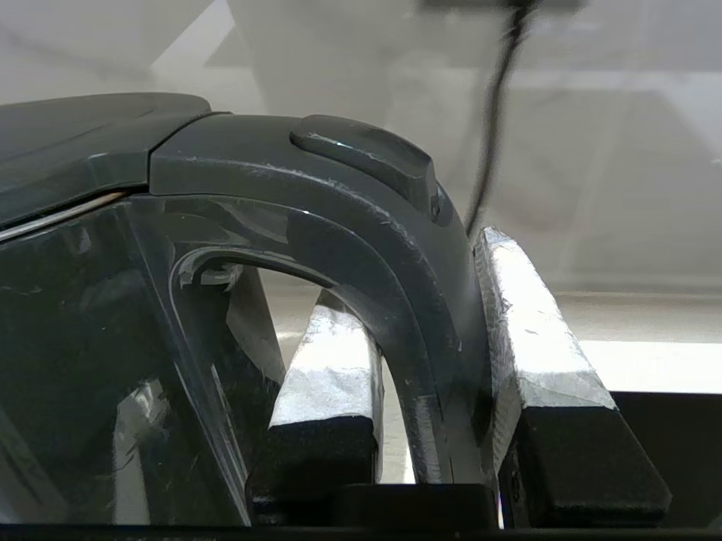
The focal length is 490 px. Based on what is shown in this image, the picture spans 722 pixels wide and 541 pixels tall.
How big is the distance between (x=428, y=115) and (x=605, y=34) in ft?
0.348

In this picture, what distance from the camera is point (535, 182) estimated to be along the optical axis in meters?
0.324

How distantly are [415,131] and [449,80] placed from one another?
0.118ft

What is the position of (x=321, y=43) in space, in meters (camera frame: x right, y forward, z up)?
(-0.021, 0.272, 0.126)

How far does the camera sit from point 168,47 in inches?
10.88

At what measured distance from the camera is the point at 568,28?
26.2 cm

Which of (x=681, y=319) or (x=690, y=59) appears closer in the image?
(x=690, y=59)

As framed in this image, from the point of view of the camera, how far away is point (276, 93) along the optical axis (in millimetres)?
291

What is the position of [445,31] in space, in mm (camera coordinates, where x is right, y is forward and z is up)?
(47, 265, 131)

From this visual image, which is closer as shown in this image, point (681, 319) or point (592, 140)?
point (592, 140)

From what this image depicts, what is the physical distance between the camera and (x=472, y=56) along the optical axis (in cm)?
27.3

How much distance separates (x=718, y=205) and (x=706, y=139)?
0.058 meters

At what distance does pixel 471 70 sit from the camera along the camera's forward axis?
0.278m

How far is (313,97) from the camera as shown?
0.958 feet

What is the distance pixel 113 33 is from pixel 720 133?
1.203 feet

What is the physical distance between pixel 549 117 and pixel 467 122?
50 mm

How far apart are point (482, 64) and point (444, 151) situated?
0.057m

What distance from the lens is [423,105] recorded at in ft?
0.961

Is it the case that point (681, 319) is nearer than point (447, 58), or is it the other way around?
point (447, 58)

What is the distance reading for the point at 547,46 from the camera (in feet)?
0.881

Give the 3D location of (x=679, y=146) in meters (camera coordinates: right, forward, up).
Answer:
(0.207, 0.303, 0.081)
